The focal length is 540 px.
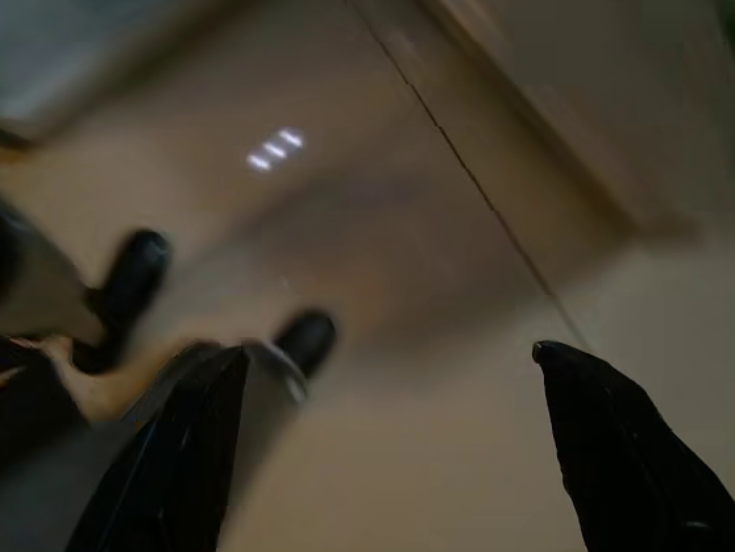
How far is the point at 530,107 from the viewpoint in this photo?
0.642 meters

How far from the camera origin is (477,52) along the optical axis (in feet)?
2.140

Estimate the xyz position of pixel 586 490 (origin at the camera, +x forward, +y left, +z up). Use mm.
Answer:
(89, -36, -35)

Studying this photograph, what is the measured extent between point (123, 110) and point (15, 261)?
0.431m

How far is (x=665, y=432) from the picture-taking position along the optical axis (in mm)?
80

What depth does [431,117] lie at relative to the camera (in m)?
0.651

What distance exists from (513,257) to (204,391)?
0.586 metres

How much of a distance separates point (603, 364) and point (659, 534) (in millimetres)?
32

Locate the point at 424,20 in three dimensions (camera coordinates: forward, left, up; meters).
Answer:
(0.662, -0.071, 0.319)

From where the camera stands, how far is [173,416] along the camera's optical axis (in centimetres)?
8.4

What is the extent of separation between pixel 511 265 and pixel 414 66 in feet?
0.894

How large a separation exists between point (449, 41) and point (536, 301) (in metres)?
0.334

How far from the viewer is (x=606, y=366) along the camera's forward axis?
97 mm

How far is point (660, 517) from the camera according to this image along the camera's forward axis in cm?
7.1

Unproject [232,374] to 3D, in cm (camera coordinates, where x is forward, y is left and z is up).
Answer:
(10.6, 2.7, -2.0)

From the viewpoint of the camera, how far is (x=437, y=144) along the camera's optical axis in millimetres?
649

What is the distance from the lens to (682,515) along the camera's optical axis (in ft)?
0.225
